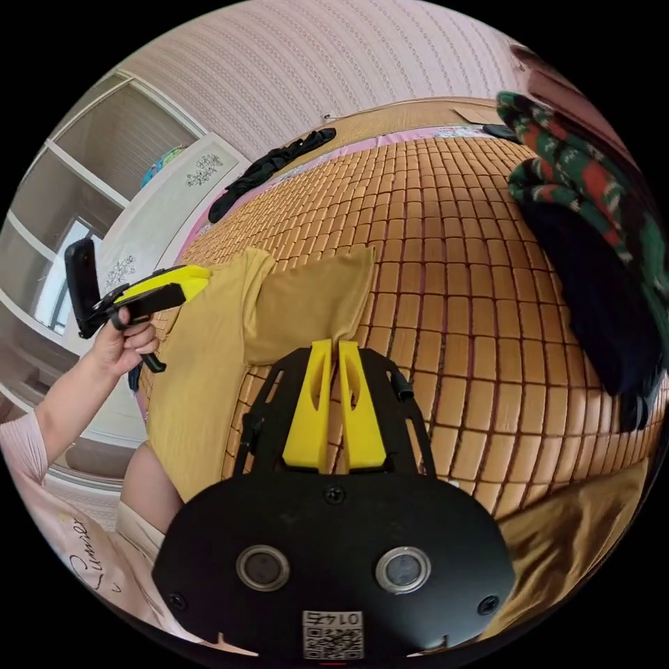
How far are the surface at (286,337) and the surface at (440,192) from each other? Round it. 29 cm.
I'd like the distance from the camera to the surface at (286,337). Round it. 23 cm.
Farther one, the surface at (198,306) or the surface at (426,412)? The surface at (198,306).
which of the surface at (391,175) and the surface at (214,224) does the camera see from farther away The surface at (214,224).
